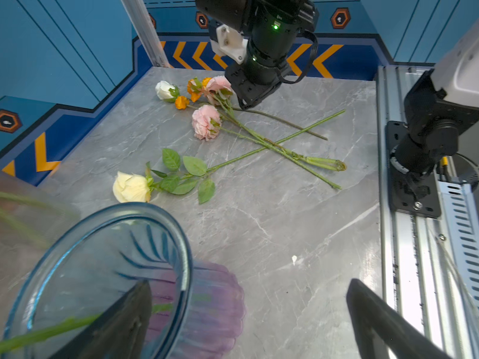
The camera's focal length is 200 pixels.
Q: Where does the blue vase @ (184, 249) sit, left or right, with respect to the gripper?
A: The blue vase @ (184, 249)? left.
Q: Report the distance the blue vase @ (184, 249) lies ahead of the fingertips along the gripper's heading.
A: It's 2.6 cm.
